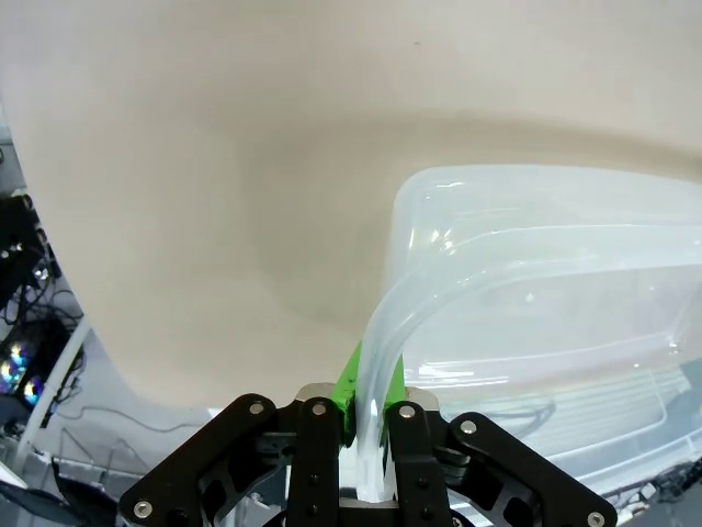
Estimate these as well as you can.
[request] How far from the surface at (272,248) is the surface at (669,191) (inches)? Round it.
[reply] 10
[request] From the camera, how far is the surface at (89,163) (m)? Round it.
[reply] 0.18
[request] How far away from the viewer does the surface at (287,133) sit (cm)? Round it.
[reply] 18
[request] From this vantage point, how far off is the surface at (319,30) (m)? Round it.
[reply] 0.15
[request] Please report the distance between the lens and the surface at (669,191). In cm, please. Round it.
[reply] 19
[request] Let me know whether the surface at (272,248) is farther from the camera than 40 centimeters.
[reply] Nope.
